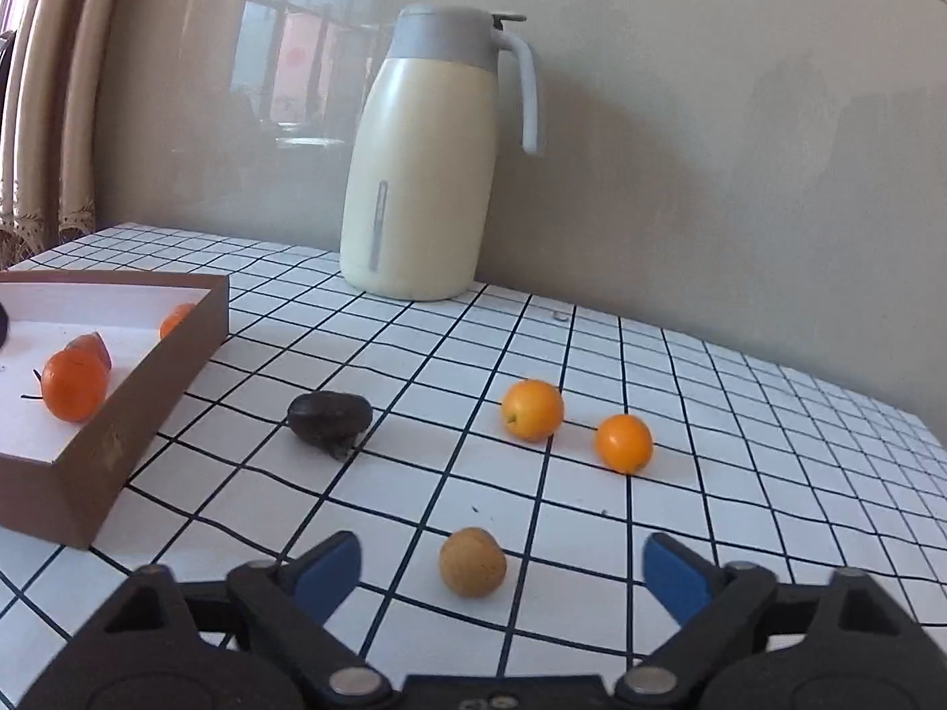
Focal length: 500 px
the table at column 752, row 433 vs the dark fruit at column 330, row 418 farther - The table.
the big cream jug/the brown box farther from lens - The big cream jug.
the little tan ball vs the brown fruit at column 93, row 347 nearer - The little tan ball.
